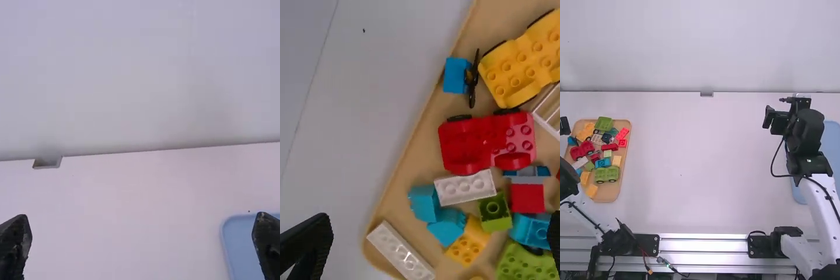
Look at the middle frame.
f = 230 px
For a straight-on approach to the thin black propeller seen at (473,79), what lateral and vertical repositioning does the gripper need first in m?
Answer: 0.034 m right and 0.029 m up, then it's aligned.
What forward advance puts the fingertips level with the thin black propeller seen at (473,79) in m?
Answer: Roughly 0.162 m ahead of the tips.
